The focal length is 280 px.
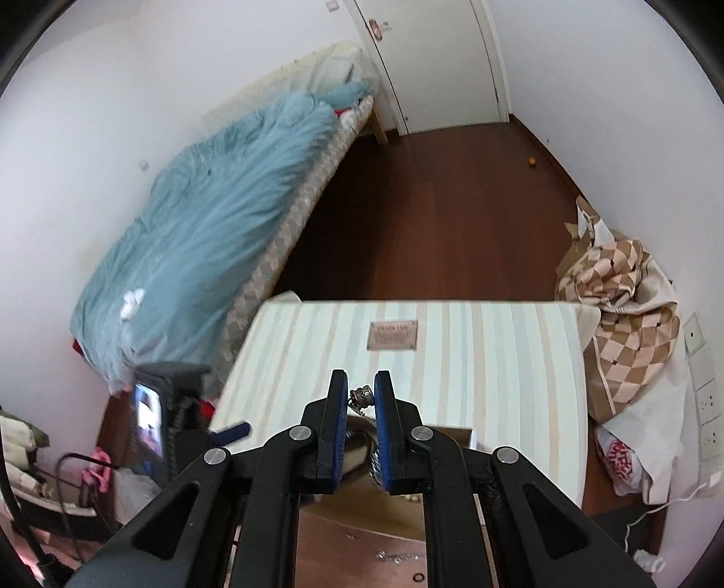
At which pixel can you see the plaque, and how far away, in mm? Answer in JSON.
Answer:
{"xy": [392, 336], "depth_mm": 408}

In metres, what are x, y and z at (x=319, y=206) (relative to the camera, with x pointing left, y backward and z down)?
(0.252, -1.641, -0.625)

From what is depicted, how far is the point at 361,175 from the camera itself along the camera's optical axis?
171.8 centimetres

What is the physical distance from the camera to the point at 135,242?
1.146 m

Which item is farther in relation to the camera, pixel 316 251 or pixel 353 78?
pixel 353 78

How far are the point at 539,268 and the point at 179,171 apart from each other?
84.61 inches

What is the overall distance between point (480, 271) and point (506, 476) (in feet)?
3.344

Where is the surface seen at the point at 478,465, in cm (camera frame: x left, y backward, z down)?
(-3.3, -6.4, 4.4)

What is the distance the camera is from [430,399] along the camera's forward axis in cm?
33.4

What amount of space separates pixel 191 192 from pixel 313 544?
1664 millimetres

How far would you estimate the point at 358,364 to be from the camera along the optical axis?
0.401m

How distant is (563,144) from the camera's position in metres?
0.924

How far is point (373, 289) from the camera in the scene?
43.25 inches

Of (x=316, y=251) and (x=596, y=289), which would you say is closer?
(x=596, y=289)

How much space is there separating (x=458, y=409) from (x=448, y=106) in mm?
2240

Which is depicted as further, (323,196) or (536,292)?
(323,196)

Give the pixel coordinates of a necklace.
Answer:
[362, 398]

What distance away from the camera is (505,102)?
4.918ft

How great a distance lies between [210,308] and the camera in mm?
503
